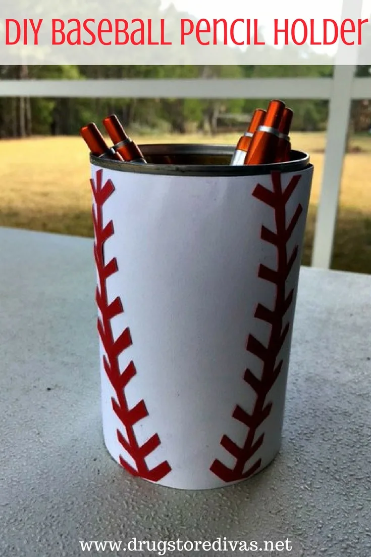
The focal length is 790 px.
<question>Width of the baseball pencil holder @ x=196, y=309 please.
A) 0.069 meters
B) 0.016 meters
C) 0.033 meters
D) 0.008 meters</question>
<answer>A</answer>
<question>From end to end, how long is the can rim @ x=200, y=170?
A) 0.072 meters
B) 0.131 meters
C) 0.040 meters
D) 0.236 meters</question>
<answer>A</answer>
<question>Need the baseball pencil holder @ x=196, y=309's length.
A) 0.122 meters
B) 0.055 meters
C) 0.037 meters
D) 0.082 meters</question>
<answer>A</answer>
